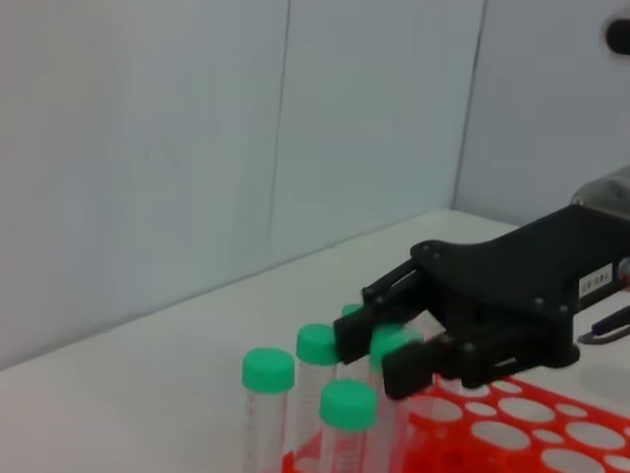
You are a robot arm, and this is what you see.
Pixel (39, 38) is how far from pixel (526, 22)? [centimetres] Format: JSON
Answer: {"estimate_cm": 61.9}
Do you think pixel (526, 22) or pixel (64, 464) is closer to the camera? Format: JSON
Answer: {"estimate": "pixel (64, 464)"}
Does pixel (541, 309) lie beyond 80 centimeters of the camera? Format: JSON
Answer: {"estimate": false}
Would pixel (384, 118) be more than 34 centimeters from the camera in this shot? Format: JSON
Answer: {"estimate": true}
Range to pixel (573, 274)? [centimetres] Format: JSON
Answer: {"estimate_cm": 36.4}
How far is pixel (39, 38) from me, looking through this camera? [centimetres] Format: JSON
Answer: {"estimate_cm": 47.6}
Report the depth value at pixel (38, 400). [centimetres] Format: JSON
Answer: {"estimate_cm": 49.5}
